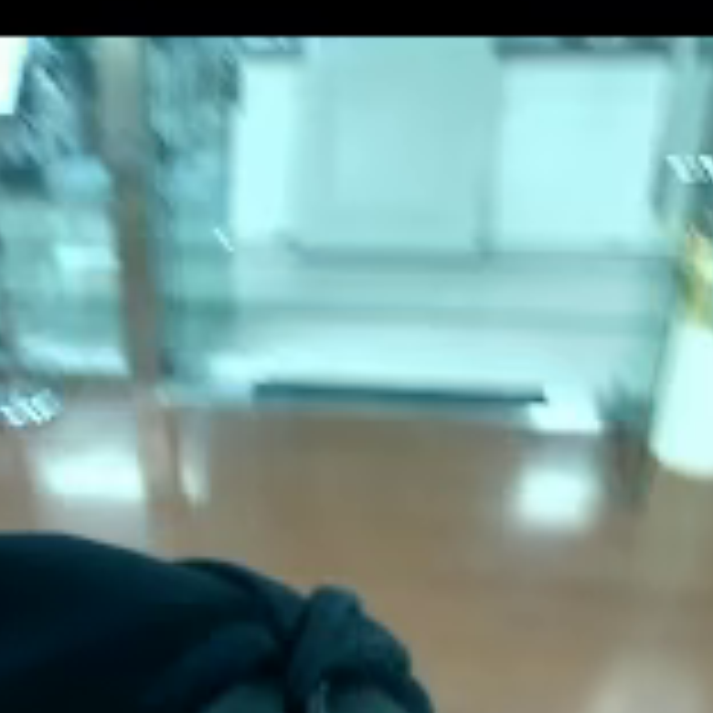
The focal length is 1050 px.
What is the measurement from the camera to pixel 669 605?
114.0cm

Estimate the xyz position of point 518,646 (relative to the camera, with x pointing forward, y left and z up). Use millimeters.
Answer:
(1074, -169, -301)

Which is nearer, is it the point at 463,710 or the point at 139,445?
the point at 463,710

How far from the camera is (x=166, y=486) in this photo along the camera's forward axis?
4.474 feet

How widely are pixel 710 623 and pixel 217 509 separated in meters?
0.59

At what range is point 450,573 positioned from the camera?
3.917ft

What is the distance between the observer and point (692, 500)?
1340 mm

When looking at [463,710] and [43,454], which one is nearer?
[463,710]

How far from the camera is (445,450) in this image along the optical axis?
1.47 m

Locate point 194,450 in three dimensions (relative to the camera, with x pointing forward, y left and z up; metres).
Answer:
(1.460, 0.228, -0.131)

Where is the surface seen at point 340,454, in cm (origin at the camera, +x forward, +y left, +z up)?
(145.3, 2.2, -13.6)

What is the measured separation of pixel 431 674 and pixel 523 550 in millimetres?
257

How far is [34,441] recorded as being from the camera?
147.4 centimetres

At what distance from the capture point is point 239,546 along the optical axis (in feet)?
4.06

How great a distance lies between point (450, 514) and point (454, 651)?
0.885 ft

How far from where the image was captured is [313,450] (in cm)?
146.4

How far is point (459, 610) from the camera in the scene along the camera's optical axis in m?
1.13

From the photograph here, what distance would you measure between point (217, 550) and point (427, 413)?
0.46 meters

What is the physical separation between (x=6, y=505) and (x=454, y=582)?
0.58 metres

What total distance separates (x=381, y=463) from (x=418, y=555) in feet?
0.74
